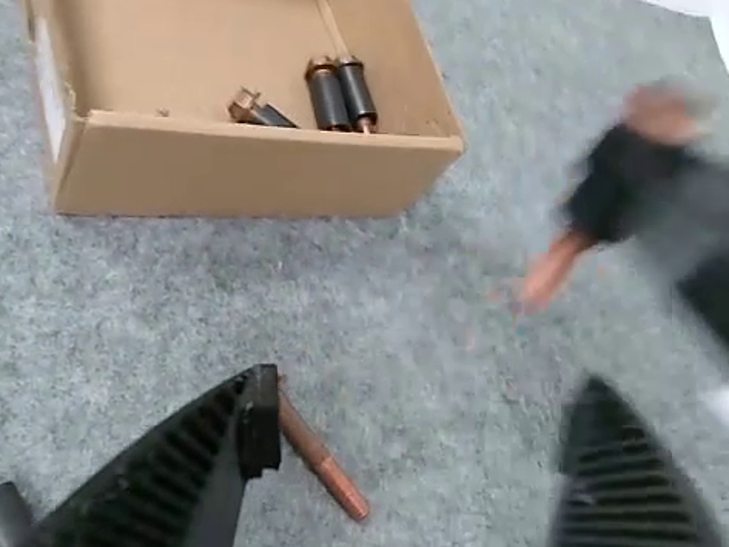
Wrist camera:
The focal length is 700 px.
In terms of distance from the camera, by what margin does pixel (544, 313) exceed pixel (227, 406)? Measure in m. Tell me briefly.
Depth difference is 0.29 m.
Camera-to-pixel (560, 131) range? Measure in m. Tell me briefly.
0.50 m.
Could you estimate how much farther pixel (440, 0) is from the camera than pixel (617, 529)? Measure in m. Tell me briefly.
It's 0.42 m farther away.
Let me know the depth of pixel (430, 484). Measure in m. Tell me briefly.
0.32 m, roughly.
